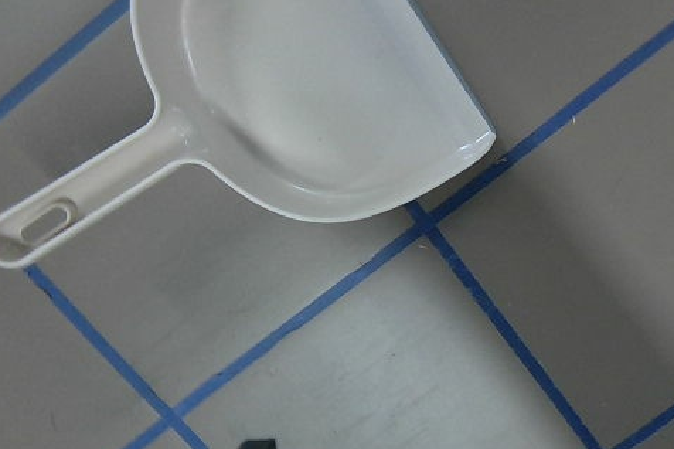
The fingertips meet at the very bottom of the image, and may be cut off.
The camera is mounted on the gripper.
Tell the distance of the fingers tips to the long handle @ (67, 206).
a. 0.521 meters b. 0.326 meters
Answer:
b
